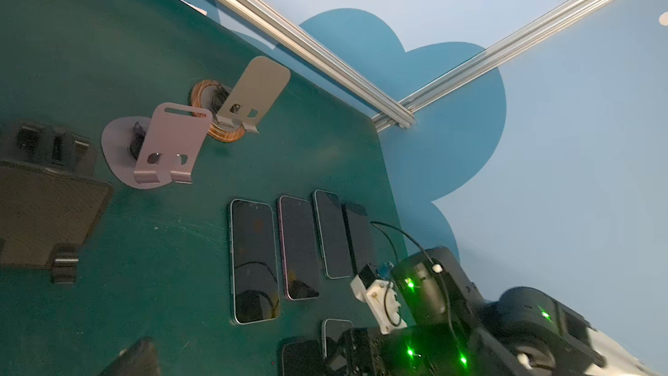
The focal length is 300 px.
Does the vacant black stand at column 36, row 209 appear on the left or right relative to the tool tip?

Left.

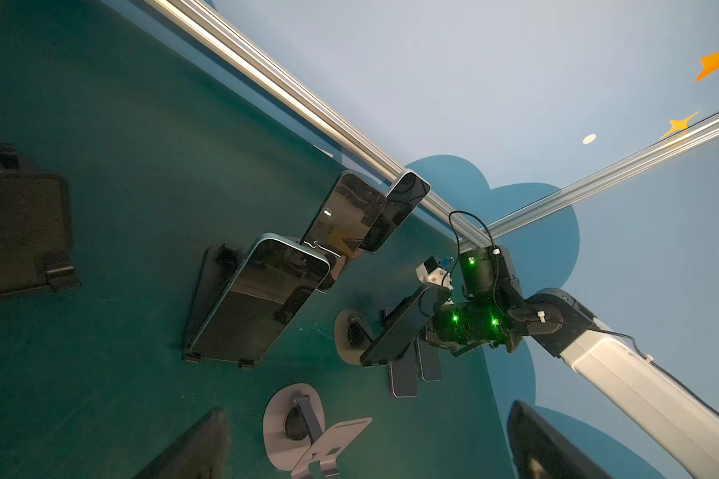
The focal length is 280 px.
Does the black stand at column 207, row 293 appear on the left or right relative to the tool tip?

Left.

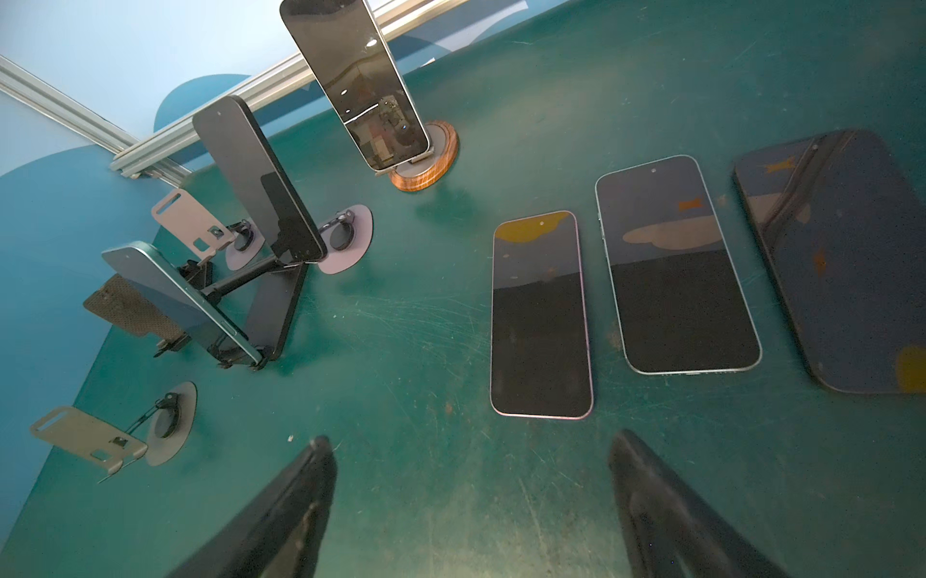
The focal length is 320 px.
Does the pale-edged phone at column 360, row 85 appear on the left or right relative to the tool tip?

Left.

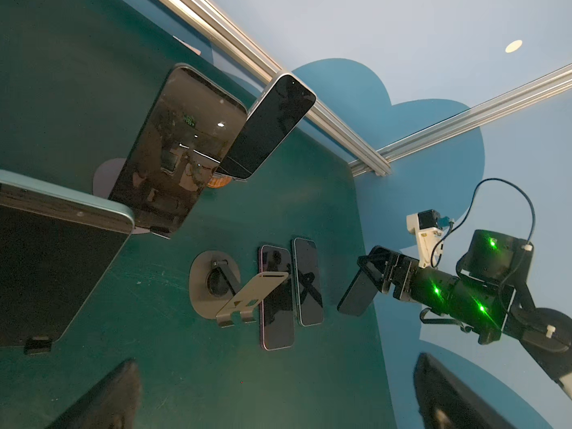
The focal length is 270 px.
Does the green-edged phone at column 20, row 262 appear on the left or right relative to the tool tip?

Left.

